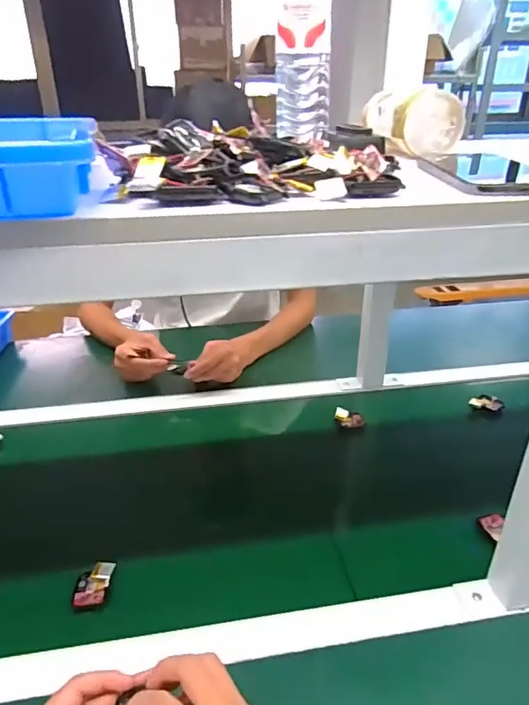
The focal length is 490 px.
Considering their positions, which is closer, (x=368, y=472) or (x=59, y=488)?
(x=59, y=488)

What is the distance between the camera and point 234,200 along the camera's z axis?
0.333 m

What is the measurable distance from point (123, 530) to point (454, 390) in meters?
0.594

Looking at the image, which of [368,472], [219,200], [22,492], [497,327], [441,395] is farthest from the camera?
[497,327]

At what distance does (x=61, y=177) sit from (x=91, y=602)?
1.443ft

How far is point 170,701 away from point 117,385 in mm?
644

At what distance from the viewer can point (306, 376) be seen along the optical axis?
1025 millimetres

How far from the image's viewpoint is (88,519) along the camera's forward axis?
2.468 ft

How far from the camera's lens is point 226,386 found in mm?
914

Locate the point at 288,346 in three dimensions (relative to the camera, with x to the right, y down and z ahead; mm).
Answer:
(50, -14, 1044)

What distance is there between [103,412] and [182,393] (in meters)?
0.142

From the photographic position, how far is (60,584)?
0.528 m

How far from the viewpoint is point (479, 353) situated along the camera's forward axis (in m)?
2.256

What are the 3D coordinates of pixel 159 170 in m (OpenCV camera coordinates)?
(-0.073, -0.126, 0.340)

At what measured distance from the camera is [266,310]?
1.100m

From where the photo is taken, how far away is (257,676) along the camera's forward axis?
476 millimetres

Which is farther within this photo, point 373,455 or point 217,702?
point 373,455

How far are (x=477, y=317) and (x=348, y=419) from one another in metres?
1.716

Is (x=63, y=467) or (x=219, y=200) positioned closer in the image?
(x=219, y=200)

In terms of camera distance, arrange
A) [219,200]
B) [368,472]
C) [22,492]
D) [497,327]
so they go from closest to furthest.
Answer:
[219,200], [22,492], [368,472], [497,327]

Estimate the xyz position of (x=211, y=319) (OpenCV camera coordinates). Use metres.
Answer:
(-0.117, -0.074, 1.094)

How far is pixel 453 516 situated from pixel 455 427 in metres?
0.163

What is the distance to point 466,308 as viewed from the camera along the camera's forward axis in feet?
7.498
